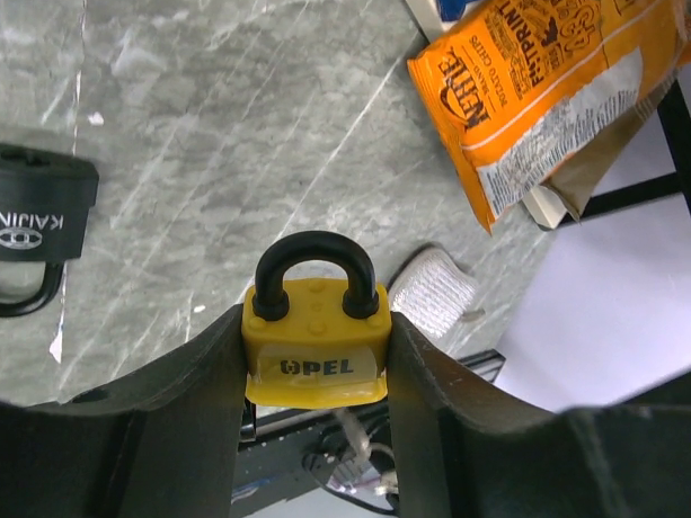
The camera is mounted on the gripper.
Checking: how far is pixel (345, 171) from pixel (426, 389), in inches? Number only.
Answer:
10
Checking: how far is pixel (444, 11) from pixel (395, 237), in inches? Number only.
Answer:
7
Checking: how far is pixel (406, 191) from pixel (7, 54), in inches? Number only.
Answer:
11
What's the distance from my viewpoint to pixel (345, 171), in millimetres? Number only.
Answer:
330
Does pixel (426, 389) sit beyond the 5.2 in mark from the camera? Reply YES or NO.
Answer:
NO
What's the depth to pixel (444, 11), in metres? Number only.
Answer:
0.27
